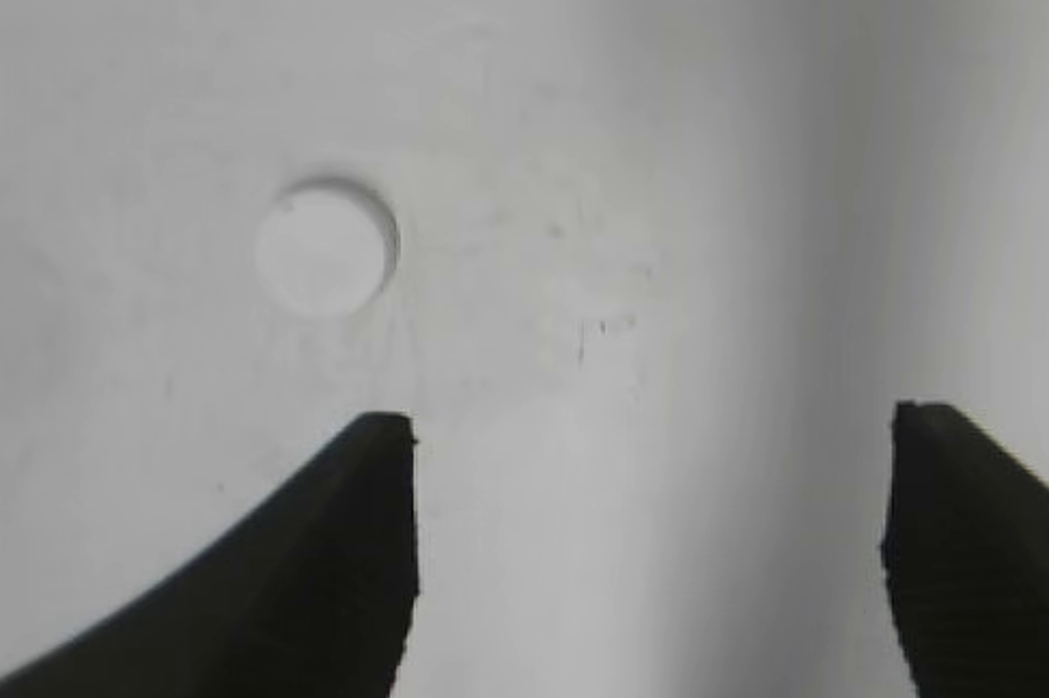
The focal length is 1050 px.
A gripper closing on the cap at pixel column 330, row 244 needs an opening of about 4.3 cm.
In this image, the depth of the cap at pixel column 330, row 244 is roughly 31.6 cm.
